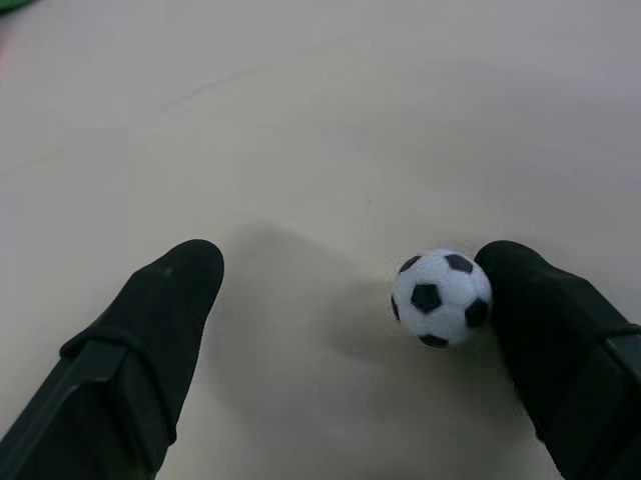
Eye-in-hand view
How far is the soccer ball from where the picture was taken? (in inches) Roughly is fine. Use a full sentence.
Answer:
In camera coordinates, the soccer ball has a depth of 3 inches.
